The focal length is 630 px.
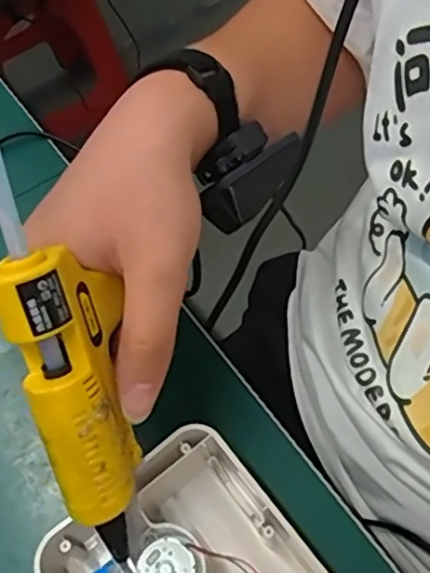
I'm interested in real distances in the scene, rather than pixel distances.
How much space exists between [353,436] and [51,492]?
0.182 metres

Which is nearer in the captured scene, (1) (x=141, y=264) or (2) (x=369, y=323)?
(1) (x=141, y=264)

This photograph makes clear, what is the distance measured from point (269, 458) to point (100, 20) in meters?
1.342

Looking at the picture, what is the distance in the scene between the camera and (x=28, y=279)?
235mm

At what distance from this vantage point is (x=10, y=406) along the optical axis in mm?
371

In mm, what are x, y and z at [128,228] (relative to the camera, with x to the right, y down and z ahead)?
(-37, -25, 273)

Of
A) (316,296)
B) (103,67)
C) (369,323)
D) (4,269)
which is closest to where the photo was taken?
(4,269)

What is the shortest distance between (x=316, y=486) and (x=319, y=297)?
0.156m

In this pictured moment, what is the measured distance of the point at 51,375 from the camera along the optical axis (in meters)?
0.259

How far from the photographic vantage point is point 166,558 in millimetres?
285

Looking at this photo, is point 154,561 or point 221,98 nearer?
point 154,561

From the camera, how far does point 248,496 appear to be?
31.8 cm

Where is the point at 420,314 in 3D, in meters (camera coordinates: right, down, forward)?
(0.118, 0.016, 0.366)

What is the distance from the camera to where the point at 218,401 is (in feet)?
1.160

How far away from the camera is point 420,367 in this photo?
0.362 meters

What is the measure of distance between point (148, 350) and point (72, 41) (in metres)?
1.607

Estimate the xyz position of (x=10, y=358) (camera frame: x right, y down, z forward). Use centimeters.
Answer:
(-12.4, 4.3, 38.9)

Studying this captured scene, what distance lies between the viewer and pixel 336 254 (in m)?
0.450

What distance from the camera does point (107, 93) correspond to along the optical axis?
1.446 m

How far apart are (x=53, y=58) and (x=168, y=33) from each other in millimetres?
355

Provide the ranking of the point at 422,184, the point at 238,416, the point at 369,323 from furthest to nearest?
the point at 369,323, the point at 238,416, the point at 422,184

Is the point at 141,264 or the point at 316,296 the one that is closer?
the point at 141,264

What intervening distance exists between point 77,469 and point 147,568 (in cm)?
5.9
